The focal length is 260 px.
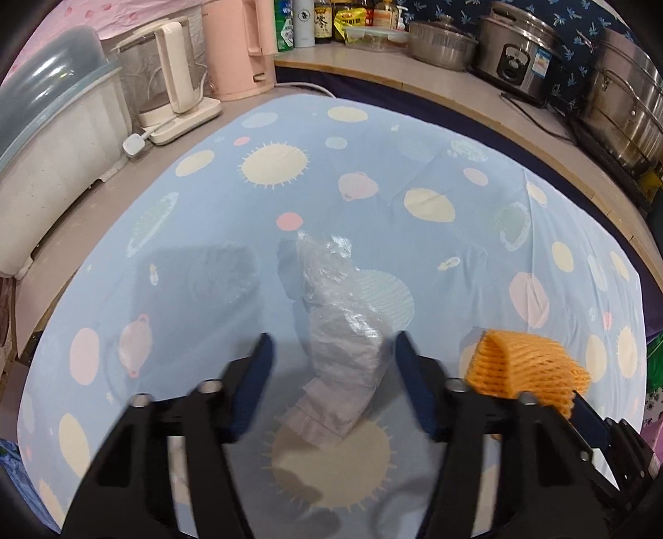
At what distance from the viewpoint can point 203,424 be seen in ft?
0.18

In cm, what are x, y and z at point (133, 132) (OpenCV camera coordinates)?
(-33.8, -23.3, 28.7)

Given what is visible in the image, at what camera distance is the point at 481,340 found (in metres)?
0.13

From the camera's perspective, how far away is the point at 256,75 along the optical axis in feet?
1.24

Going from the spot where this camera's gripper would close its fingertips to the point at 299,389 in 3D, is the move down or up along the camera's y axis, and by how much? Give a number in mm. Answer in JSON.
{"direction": "down", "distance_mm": 29}

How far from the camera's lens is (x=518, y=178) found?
0.23 metres

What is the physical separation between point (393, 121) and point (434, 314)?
253mm

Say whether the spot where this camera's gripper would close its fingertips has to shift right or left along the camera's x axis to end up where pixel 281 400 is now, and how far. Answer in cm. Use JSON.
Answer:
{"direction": "left", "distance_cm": 2.6}

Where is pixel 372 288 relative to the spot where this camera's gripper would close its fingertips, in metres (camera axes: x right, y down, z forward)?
(0.025, -0.023, 0.027)

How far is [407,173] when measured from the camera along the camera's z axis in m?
0.22

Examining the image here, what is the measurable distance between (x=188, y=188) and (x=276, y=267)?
129mm

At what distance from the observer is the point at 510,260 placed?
17.2 cm

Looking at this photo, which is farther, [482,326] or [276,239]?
[276,239]

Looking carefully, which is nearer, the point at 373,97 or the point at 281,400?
the point at 281,400

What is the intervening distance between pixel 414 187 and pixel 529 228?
0.12 metres

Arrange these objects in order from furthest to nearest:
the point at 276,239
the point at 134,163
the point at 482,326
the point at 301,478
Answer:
the point at 134,163, the point at 276,239, the point at 482,326, the point at 301,478

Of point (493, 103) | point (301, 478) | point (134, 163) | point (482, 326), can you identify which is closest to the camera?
point (301, 478)

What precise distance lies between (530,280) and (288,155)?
24.6 cm

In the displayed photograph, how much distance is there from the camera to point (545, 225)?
0.19 meters

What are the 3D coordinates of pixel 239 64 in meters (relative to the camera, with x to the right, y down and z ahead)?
(-0.175, -0.387, 0.343)

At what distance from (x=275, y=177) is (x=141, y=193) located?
0.21m

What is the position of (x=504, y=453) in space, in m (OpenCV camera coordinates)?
(0.051, 0.054, 0.047)

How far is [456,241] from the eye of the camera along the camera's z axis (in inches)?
7.05

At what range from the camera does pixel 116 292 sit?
0.481 ft

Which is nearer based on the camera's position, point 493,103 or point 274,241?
point 274,241

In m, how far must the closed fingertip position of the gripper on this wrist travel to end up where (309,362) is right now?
0.02

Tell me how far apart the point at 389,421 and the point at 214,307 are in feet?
0.40
